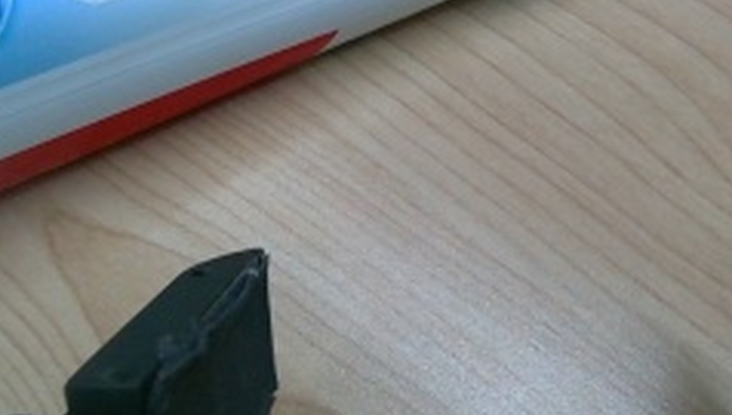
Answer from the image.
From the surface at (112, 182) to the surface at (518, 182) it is 80 millimetres.
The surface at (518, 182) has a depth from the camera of 131 millimetres.
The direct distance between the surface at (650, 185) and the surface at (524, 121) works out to 29 millimetres.
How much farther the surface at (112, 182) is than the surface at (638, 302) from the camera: 25 millimetres.
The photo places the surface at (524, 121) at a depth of 139 millimetres.
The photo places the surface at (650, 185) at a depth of 127 millimetres.
